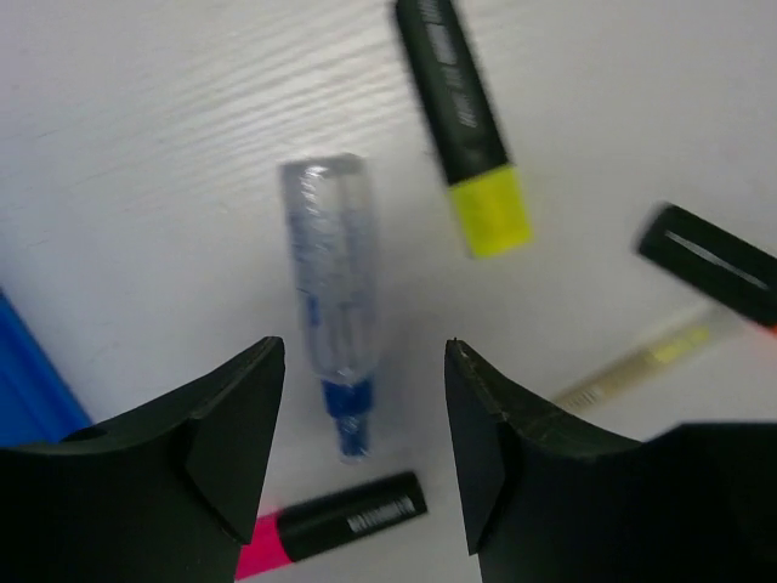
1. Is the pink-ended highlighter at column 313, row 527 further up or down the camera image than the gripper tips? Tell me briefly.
The pink-ended highlighter at column 313, row 527 is further down in the camera image.
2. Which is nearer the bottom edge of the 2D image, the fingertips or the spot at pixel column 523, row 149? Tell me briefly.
The fingertips are closer to the bottom edge than the spot at pixel column 523, row 149.
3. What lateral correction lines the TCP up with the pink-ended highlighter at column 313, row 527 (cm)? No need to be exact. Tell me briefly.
3 cm to the left, roughly.
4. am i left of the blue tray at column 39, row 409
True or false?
false
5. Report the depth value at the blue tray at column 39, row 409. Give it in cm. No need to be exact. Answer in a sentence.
I'd say 21 cm.
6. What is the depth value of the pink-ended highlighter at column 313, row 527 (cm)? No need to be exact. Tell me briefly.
Maybe 23 cm.
